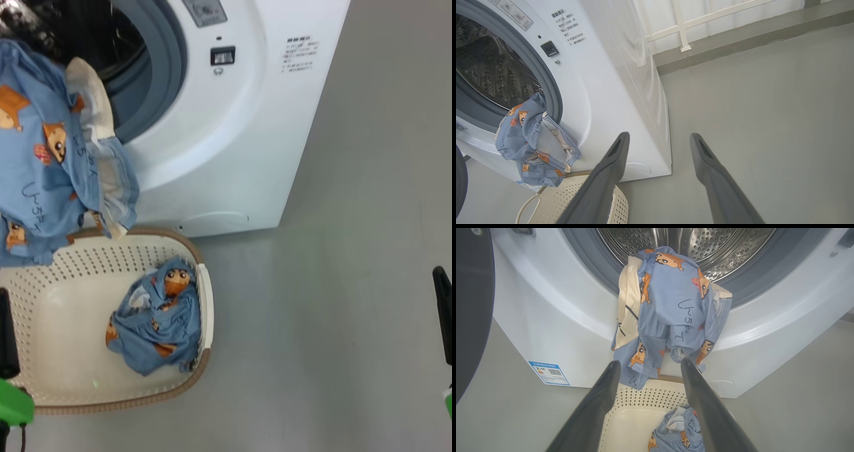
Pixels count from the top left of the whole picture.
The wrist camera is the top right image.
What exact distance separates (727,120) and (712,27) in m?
0.723

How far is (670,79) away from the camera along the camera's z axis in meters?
0.925

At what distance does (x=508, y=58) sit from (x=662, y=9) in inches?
30.25

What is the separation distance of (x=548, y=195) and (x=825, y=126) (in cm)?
86.6

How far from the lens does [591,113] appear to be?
1.017ft

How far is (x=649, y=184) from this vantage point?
19.52 inches

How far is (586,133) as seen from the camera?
1.151ft

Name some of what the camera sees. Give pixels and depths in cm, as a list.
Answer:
- low ledge (705,48): 91.2 cm

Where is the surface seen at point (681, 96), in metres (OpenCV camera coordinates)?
(0.140, -0.080, 0.773)

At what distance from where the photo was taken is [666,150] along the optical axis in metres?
0.466

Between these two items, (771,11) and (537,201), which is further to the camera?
(771,11)

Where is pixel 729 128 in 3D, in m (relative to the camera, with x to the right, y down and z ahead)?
(0.269, 0.058, 0.544)

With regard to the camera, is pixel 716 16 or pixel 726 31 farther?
pixel 726 31

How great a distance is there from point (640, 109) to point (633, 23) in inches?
11.13

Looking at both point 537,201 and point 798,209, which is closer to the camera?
point 798,209

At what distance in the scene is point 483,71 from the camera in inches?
16.75

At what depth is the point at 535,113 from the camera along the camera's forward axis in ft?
1.122

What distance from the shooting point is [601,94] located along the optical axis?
27.9 centimetres
